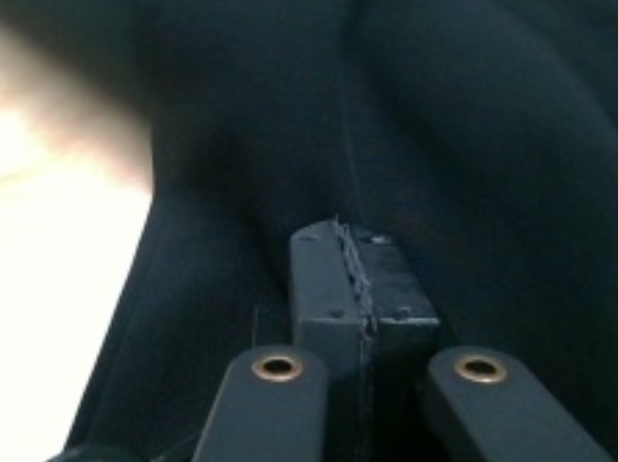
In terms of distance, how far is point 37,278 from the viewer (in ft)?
0.36

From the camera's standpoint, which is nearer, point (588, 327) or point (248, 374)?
point (248, 374)

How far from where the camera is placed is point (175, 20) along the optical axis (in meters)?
0.12

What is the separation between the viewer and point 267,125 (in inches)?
4.43

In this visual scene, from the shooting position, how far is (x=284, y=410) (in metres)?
0.07

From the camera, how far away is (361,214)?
11.2 cm

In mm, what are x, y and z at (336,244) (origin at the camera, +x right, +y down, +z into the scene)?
(4, 2, 101)

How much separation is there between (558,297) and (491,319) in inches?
0.54

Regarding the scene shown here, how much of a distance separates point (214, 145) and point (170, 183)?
11mm

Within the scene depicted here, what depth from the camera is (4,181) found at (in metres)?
0.12

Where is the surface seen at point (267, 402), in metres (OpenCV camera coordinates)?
(-0.005, 0.019, 0.066)

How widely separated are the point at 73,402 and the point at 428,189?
75 millimetres

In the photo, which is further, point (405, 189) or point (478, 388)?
point (405, 189)

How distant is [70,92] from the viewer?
0.369ft

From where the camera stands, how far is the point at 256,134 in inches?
4.41

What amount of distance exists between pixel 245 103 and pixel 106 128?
2.6cm

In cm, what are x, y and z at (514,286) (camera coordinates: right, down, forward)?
(3.7, 1.0, 11.1)

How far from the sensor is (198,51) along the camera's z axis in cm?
11.5

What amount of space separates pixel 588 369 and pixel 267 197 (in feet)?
0.21
